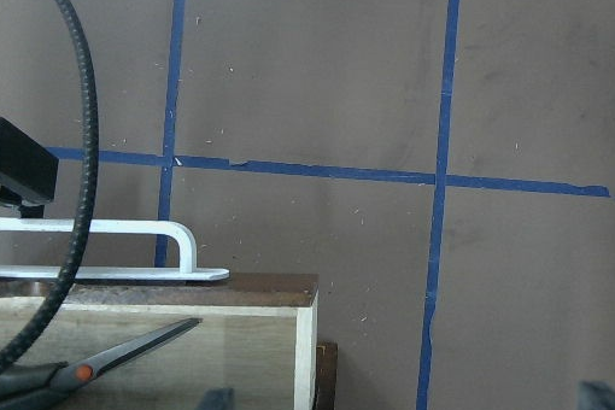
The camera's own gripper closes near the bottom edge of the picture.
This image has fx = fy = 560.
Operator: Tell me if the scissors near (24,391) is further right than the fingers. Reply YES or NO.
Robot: NO
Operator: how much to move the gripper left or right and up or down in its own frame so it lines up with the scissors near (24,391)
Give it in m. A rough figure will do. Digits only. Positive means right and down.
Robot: -0.23, 0.09
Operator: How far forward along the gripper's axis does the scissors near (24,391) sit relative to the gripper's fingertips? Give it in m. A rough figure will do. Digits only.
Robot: 0.18
